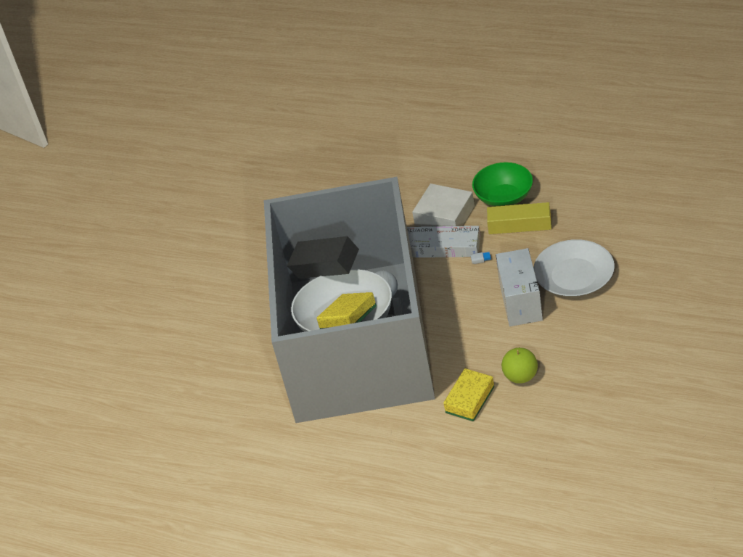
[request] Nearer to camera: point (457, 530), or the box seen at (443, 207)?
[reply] point (457, 530)
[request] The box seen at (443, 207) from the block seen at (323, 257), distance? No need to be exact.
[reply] approx. 0.4 m
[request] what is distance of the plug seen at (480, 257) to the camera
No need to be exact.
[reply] approx. 3.0 m
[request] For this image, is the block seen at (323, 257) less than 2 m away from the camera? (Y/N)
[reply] N
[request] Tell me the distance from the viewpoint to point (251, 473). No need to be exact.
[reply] approx. 2.7 m
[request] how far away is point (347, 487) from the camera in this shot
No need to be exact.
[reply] approx. 2.7 m
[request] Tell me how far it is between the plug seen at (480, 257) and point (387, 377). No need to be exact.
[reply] approx. 0.4 m
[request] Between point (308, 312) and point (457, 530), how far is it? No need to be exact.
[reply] approx. 0.5 m
